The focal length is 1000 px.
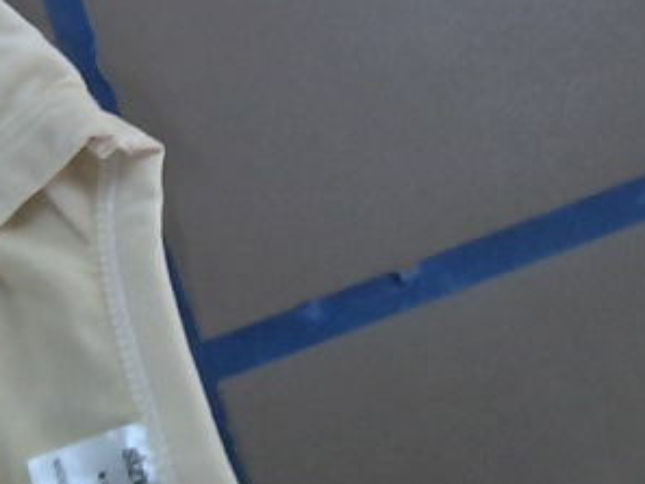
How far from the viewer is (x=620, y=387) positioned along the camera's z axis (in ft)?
0.698

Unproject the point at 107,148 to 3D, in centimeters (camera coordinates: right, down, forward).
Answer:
(-5.1, -2.2, 23.4)

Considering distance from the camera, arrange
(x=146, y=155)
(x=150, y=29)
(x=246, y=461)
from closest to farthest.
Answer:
(x=246, y=461) < (x=146, y=155) < (x=150, y=29)

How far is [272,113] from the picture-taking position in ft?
0.803

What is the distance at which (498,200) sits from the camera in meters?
0.230

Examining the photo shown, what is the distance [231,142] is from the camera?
24.4cm

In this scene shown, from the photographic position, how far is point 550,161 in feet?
0.762

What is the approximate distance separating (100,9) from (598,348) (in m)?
0.150

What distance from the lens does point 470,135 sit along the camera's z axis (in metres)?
0.237

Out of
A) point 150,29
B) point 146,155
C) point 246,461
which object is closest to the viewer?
point 246,461

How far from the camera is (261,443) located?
0.710 ft

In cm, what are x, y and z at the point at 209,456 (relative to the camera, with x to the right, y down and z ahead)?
(-2.3, 4.4, 20.3)

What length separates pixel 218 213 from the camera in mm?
237

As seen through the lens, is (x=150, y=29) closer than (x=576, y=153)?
No

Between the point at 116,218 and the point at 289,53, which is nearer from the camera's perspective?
the point at 116,218

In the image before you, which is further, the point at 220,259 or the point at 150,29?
the point at 150,29

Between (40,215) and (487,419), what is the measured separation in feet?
0.363

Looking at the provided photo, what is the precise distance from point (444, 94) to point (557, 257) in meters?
0.047

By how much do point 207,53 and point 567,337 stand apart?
0.112 meters

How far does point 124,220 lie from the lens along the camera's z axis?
0.227 meters

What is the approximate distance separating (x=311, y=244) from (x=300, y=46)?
5.3 cm

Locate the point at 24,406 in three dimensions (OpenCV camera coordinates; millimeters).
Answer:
(-63, 35, 210)

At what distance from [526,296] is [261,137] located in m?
0.073
